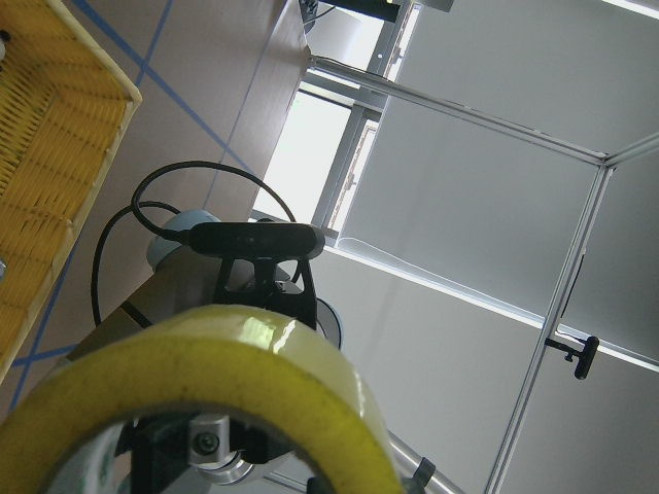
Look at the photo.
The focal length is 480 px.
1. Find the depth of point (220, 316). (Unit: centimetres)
Around 13.6 centimetres
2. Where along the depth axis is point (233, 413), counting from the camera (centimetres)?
Around 11.7 centimetres
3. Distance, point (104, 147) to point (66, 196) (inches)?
Around 2.3 inches
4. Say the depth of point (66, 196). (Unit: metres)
Around 0.449 metres
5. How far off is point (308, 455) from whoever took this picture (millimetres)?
Around 115 millimetres
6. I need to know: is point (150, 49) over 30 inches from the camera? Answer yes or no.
No
